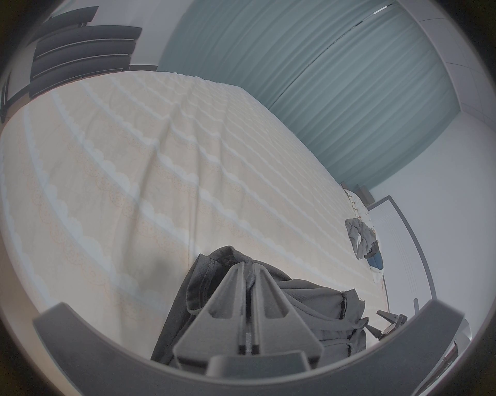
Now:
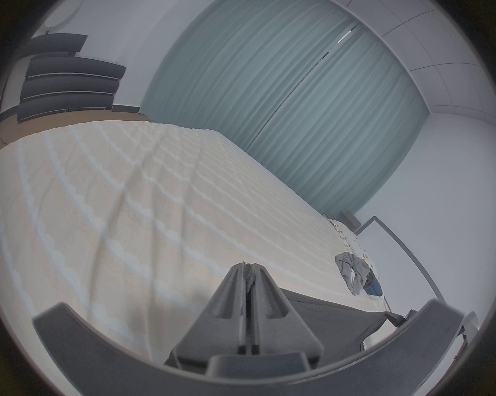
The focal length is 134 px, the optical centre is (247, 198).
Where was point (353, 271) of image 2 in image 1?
[360, 235]
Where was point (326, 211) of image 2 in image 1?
[343, 181]
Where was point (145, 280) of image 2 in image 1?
[191, 186]
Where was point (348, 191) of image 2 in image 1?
[368, 165]
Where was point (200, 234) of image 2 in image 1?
[235, 163]
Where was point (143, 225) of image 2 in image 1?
[189, 148]
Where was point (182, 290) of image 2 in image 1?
[222, 199]
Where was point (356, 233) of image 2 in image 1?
[369, 209]
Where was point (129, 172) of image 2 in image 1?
[171, 110]
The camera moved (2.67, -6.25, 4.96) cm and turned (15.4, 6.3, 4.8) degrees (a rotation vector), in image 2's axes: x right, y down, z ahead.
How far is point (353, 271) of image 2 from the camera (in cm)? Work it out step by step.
In image 1: (360, 235)
Lens distortion: too large to triangulate
Estimated depth ≈ 51.2 cm
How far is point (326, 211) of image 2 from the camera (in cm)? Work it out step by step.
In image 1: (343, 181)
Lens distortion: too large to triangulate
Estimated depth ≈ 165.7 cm
